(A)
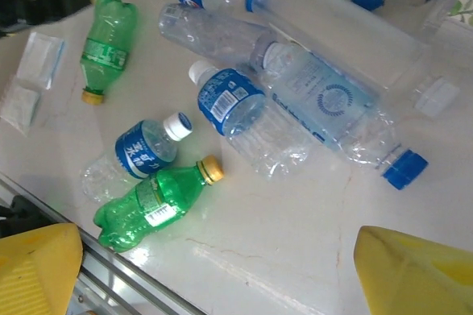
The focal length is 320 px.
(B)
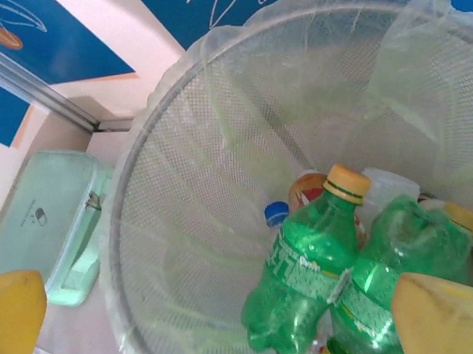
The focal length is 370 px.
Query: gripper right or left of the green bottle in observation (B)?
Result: left
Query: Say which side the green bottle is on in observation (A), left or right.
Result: left
